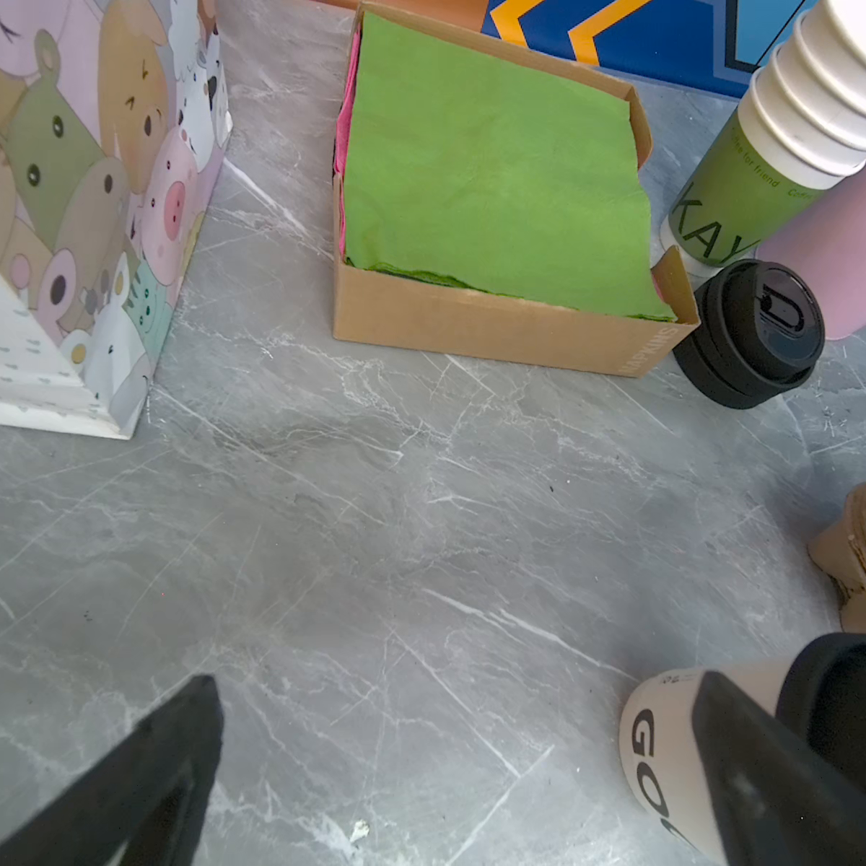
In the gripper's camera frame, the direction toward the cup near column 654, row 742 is down.
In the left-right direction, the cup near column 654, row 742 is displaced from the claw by 8.3 centimetres right.
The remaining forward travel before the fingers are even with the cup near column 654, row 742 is 6.6 centimetres.
